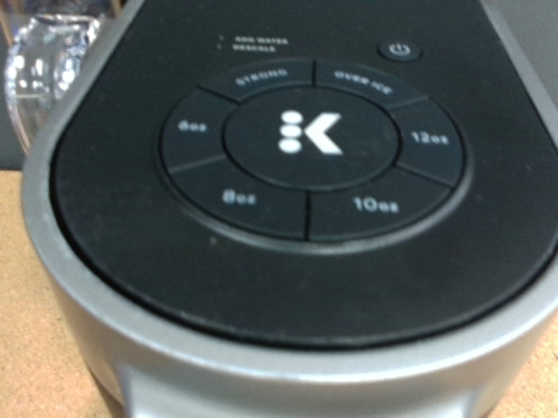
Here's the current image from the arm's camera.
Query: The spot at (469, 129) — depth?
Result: Close to 12.9cm.
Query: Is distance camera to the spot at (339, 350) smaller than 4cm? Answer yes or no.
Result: no
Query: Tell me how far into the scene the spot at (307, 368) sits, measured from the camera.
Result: Around 8.1cm.
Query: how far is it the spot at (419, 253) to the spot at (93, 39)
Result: Estimated: 17.4cm.
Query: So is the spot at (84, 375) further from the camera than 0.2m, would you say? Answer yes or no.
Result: yes
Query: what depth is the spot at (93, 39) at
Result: 21.8cm or so.
